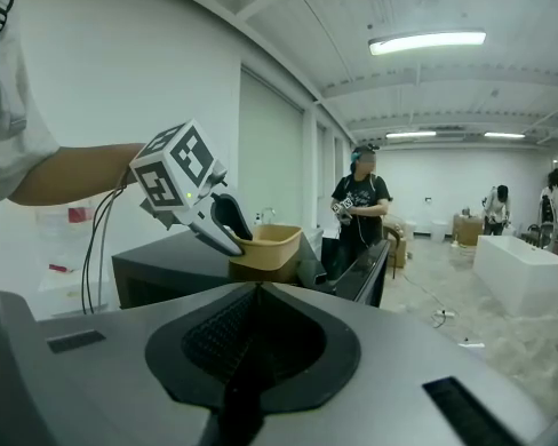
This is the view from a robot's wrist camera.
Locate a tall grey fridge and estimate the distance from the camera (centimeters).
not found
